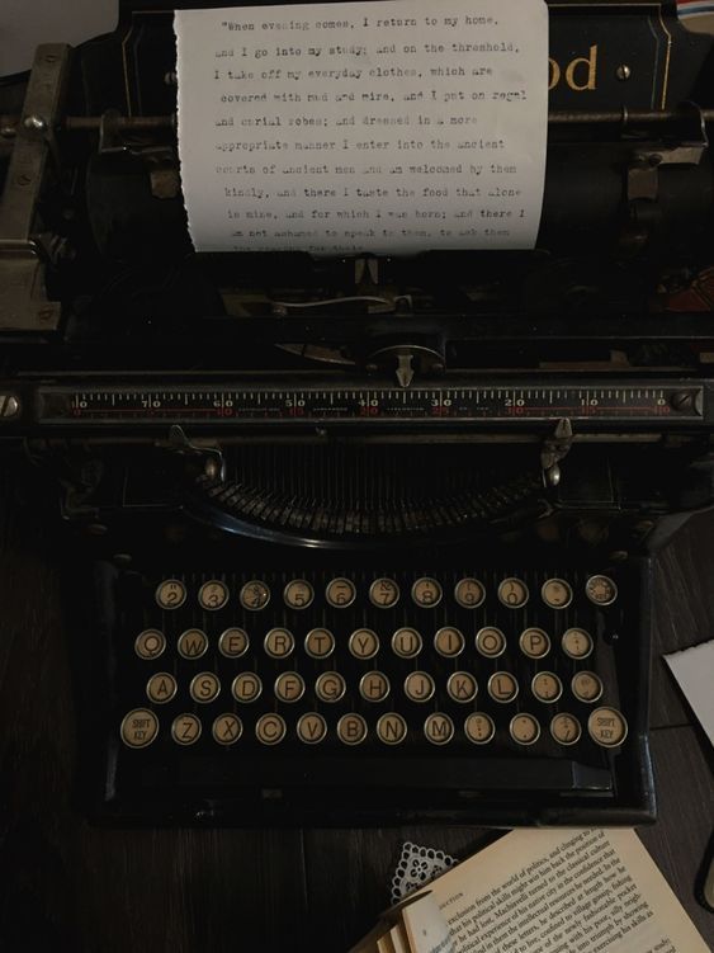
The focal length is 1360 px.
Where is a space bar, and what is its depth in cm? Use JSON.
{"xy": [398, 774], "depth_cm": 59.9}
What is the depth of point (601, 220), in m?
0.543
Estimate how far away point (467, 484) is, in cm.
56.9
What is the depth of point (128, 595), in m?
0.614
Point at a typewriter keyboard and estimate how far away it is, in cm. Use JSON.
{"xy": [373, 663], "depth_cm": 60.7}
